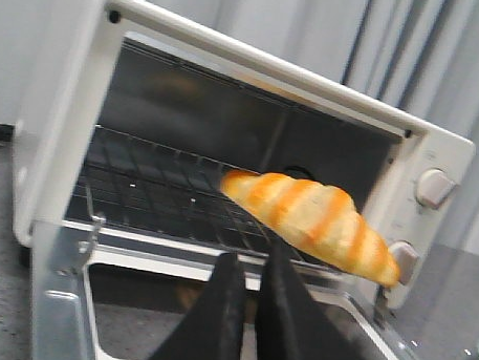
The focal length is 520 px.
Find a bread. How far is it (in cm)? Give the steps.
Pixel: (313, 215)
Edge pixels: (226, 174), (390, 253)
Apparent size = sqrt((390 - 226)^2 + (253 - 174)^2) = 182 px
Real size ≈ 14.6 cm
Distance = focal length * real size / apparent size = 520 * 14.6 / 182 = 41.7 cm
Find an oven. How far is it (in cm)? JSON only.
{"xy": [174, 121], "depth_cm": 54.7}
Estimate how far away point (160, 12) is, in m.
0.326
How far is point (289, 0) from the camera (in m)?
0.716
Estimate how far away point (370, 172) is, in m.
0.479
